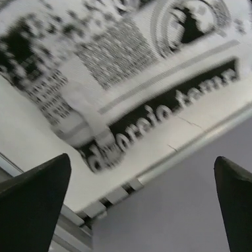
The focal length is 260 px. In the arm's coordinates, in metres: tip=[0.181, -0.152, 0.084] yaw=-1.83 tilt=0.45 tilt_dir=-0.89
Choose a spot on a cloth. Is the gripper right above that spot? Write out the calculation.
Cloth: pixel (126, 55)
Spot straight below the gripper: (130, 132)
Error right in the image ~ 0.002 m
Error up in the image ~ 0.048 m
Image right, in the arm's axes = (cos(yaw), sin(yaw)) = (cos(-1.83), sin(-1.83)) = (-0.256, -0.967)
Image up, in the arm's axes = (-sin(yaw), cos(yaw)) = (0.967, -0.256)
Move = error right * image right + error up * image up = 0.002 * (-0.256, -0.967) + 0.048 * (0.967, -0.256) = (0.046, -0.014) m
Target = tip + move = (0.181, -0.152) + (0.046, -0.014) = (0.227, -0.166) m
Length of the move = sqrt(0.046**2 + (-0.014)**2) = 0.048 m
Lined up (within 0.02 m)? 0.048 >= 0.02, so no
